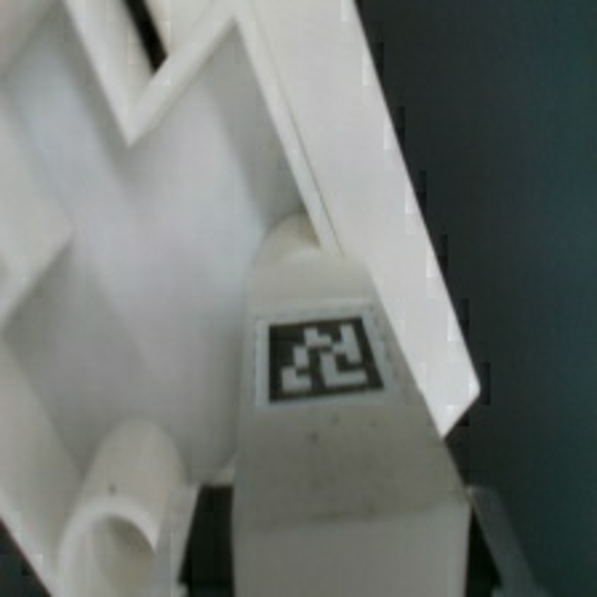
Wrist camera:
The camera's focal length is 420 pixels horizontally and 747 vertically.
Prompt: Let me know the depth of the point at (414, 153). In cm, please. Answer in JSON.
Response: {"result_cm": 13.7}

Prompt: From this vantage point, how far off is the point at (534, 478), in cm? Answer in JSON.
Response: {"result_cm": 16.3}

Prompt: Roughly how far is the point at (542, 302) from the point at (414, 153) in the actual scene, in cm? Answer in JSON.
Response: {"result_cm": 5.7}

Prompt: The point at (299, 75) or the point at (521, 297), which one's closer? Answer in JSON.
Response: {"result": "point at (299, 75)"}

